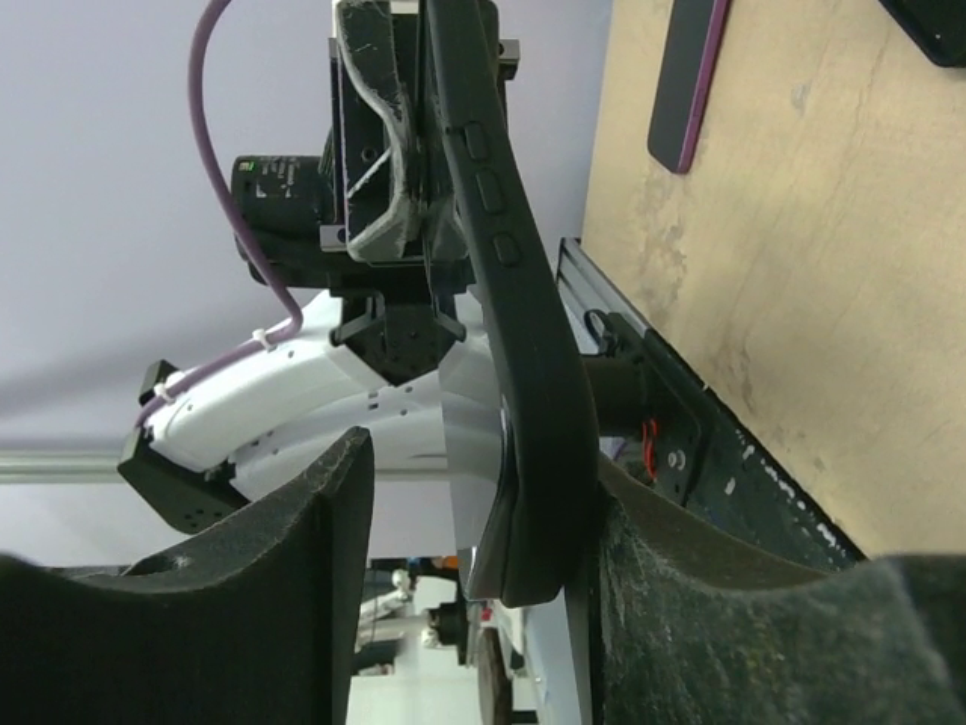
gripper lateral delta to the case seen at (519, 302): 0.4 inches to the right.
